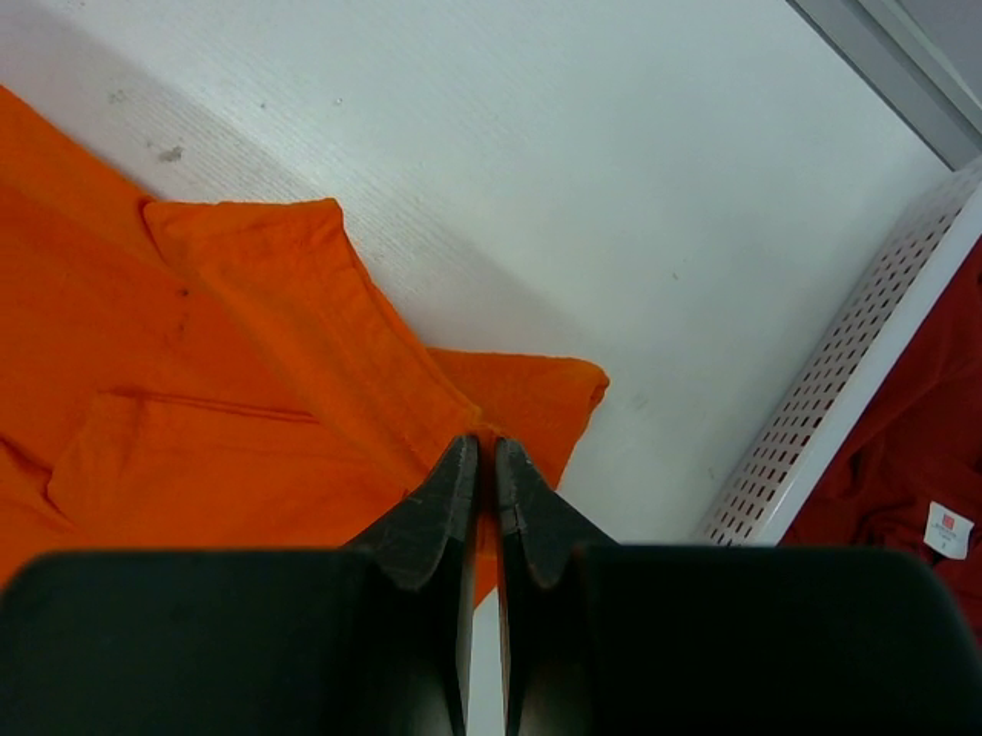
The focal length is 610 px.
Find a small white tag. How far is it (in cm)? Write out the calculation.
Location: (947, 532)
Edge pixels: (937, 551), (956, 514)
Size in pixels = √((956 − 937)² + (551 − 514)²) = 42 px
Actual size ≈ 2.4 cm
Depth = focal length × actual size ÷ size in pixels = 610 × 2.4 ÷ 42 = 34.9 cm
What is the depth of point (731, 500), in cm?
33.8
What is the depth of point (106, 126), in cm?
30.7
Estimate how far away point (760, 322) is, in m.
0.363
